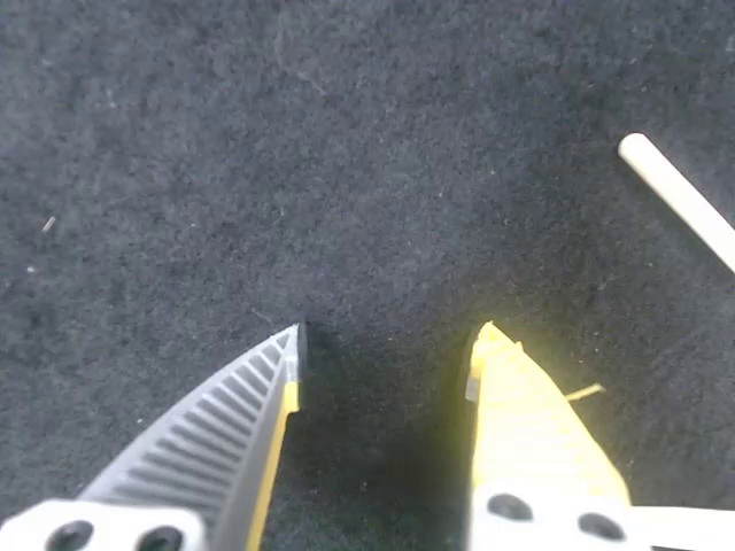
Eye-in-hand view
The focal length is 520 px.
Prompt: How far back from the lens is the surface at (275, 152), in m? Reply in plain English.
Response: The camera is separated from the surface at (275, 152) by 0.118 meters.

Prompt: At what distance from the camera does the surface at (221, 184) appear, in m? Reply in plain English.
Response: In this image, the depth of the surface at (221, 184) is roughly 0.118 meters.

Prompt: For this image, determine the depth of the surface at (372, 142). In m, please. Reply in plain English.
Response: The camera is separated from the surface at (372, 142) by 0.119 meters.

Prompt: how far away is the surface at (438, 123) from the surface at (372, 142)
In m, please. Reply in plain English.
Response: Taking depth into account, the surface at (372, 142) and the surface at (438, 123) are 0.016 meters apart.

